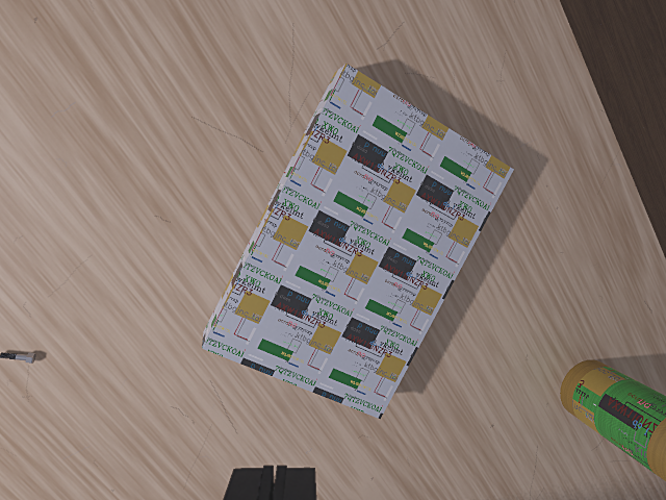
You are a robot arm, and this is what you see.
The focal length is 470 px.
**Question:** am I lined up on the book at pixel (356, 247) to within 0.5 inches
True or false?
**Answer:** False

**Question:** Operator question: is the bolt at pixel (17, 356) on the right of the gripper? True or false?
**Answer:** False

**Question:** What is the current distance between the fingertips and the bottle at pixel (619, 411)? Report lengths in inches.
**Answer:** Roughly 13.3 inches

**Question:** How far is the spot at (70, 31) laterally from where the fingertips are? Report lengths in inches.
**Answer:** Left: 5.4 inches

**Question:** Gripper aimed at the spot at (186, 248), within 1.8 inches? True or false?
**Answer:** False

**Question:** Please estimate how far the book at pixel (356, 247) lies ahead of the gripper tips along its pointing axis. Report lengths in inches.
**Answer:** Roughly 8.2 inches

